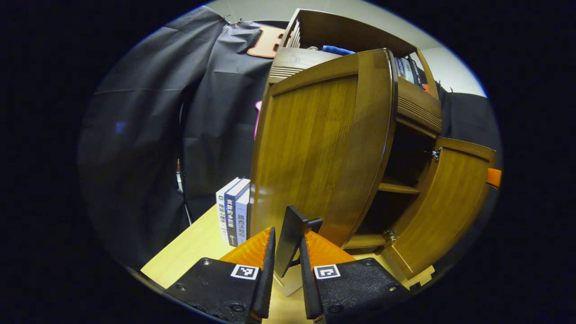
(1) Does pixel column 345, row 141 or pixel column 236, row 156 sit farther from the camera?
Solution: Pixel column 236, row 156
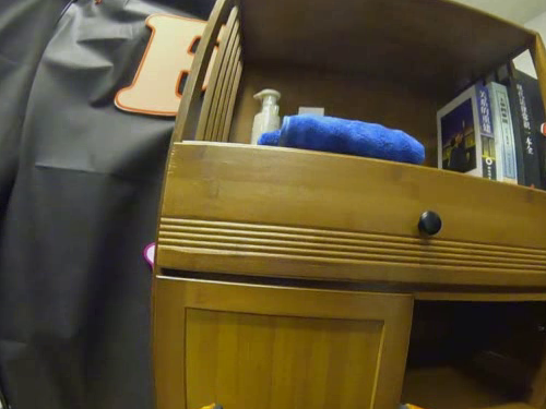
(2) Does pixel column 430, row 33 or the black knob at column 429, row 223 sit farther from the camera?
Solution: Pixel column 430, row 33
